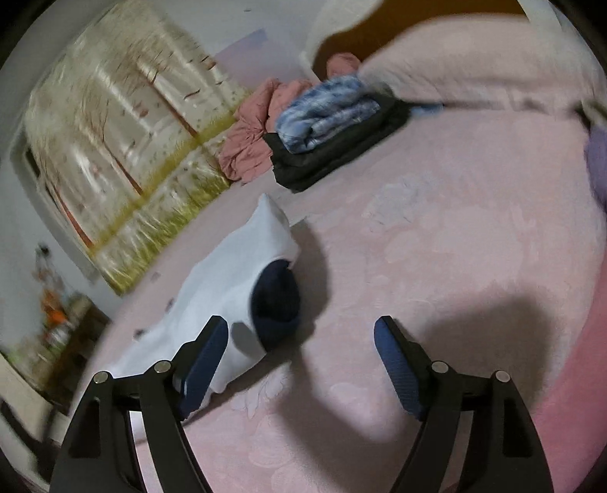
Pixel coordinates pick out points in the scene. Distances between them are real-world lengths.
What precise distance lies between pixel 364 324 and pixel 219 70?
1628 mm

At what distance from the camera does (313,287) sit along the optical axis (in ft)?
0.609

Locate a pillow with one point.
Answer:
(475, 61)

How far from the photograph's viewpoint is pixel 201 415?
0.483 feet

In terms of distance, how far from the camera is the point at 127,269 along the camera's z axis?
1.257 m

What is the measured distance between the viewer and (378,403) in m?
0.089

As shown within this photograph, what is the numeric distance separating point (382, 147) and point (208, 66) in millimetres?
1435

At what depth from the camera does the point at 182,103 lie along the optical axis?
1119 mm

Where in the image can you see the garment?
(229, 273)

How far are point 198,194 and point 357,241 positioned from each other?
4.513ft

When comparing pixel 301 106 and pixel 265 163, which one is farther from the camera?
pixel 265 163

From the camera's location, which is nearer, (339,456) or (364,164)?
(339,456)

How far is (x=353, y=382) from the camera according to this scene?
106 millimetres

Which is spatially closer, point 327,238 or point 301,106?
point 327,238

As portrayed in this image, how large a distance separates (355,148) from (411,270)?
1.026 ft

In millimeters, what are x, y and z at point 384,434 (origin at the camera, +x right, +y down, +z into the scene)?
(36, 82, 75)

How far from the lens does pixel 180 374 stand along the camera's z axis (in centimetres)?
6.6

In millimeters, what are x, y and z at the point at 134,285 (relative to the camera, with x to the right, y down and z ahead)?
(-1138, 249, 1286)

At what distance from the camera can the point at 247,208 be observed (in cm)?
62.2
